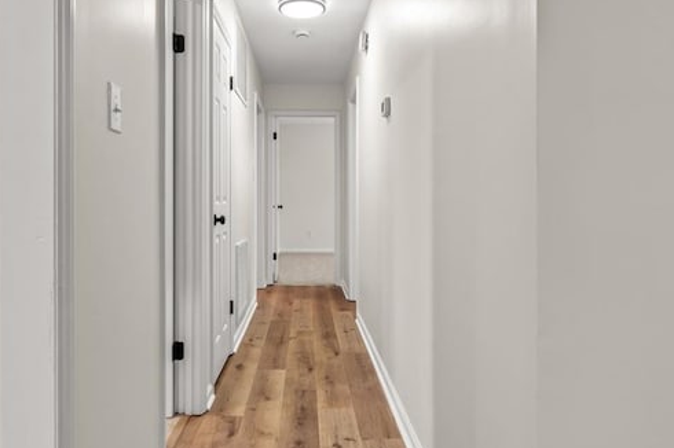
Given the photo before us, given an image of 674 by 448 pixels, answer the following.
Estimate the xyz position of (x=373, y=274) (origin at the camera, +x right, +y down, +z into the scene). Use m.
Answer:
(0.23, 0.32, 3.36)

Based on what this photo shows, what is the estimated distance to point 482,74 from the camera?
4.18ft

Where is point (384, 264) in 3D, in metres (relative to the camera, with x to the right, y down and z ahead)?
(0.26, 0.23, 2.90)

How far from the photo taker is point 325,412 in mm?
2432

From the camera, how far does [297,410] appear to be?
2.45m

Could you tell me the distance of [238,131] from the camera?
365 cm

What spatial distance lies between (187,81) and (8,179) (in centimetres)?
159

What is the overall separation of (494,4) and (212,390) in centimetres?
217

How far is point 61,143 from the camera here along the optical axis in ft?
3.03

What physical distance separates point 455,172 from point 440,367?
2.11 feet

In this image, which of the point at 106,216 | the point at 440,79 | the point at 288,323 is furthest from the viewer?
the point at 288,323

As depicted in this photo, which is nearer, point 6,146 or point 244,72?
point 6,146

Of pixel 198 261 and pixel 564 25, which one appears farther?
pixel 198 261

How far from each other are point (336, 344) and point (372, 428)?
131 centimetres

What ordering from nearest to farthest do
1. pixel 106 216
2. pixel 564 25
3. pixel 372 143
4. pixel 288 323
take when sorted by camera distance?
1. pixel 564 25
2. pixel 106 216
3. pixel 372 143
4. pixel 288 323

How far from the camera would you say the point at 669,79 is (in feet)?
3.29

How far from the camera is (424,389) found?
191cm

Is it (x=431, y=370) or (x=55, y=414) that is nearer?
(x=55, y=414)

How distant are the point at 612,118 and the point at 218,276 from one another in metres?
2.17

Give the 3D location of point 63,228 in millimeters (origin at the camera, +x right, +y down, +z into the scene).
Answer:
(-522, 9, 934)

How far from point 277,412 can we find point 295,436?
0.26 meters

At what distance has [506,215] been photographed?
1.14 meters

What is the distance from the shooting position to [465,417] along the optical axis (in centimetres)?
146
